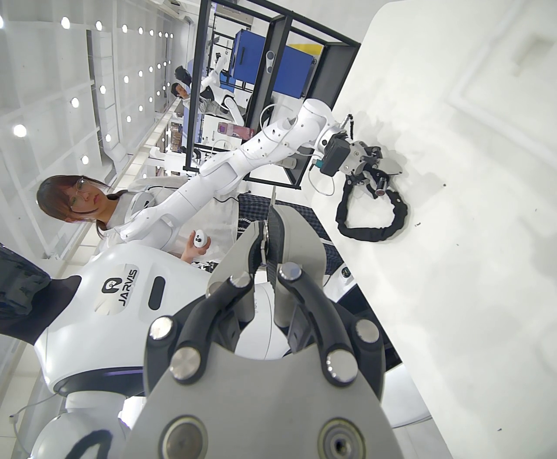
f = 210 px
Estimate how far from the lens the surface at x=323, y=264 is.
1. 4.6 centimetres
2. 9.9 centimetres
2
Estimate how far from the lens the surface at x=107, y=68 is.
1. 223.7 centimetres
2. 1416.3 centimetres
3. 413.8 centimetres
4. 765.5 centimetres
3
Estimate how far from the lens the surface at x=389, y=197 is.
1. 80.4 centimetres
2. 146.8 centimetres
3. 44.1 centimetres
3
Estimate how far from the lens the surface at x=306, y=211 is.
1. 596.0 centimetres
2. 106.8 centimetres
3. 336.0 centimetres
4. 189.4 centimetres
2
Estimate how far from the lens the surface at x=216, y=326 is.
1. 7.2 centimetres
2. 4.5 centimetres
1
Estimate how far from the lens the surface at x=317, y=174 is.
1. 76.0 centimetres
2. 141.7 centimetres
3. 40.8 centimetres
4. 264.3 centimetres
1
